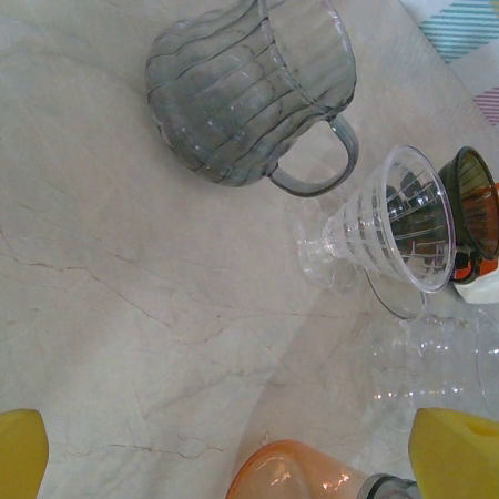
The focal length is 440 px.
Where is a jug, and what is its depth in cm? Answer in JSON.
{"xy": [244, 77], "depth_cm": 22.2}
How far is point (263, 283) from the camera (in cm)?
31.0
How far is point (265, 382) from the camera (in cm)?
29.6
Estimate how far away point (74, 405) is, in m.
0.211
